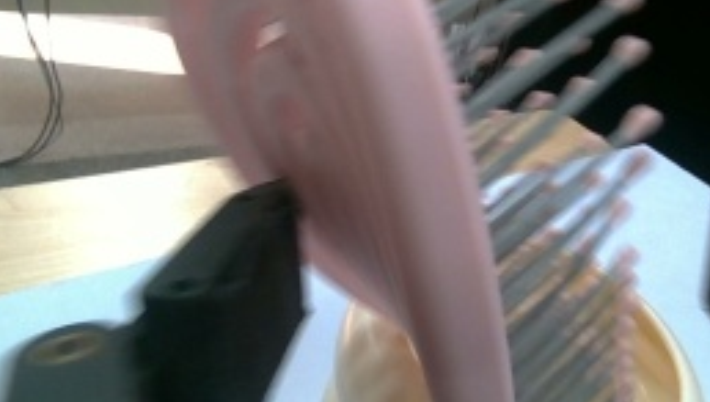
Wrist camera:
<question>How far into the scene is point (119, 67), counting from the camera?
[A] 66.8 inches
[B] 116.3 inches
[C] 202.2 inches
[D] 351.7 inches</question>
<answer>[A] 66.8 inches</answer>
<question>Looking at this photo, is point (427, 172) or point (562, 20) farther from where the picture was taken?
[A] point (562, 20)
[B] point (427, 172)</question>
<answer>[A] point (562, 20)</answer>
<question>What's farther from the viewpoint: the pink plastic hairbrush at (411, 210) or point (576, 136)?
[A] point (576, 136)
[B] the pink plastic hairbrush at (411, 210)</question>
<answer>[A] point (576, 136)</answer>
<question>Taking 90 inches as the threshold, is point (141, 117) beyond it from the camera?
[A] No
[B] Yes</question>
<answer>[A] No</answer>
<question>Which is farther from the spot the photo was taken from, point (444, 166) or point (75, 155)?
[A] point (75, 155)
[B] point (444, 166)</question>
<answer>[A] point (75, 155)</answer>
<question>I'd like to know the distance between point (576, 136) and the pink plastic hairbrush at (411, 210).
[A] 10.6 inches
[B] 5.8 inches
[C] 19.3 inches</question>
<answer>[C] 19.3 inches</answer>
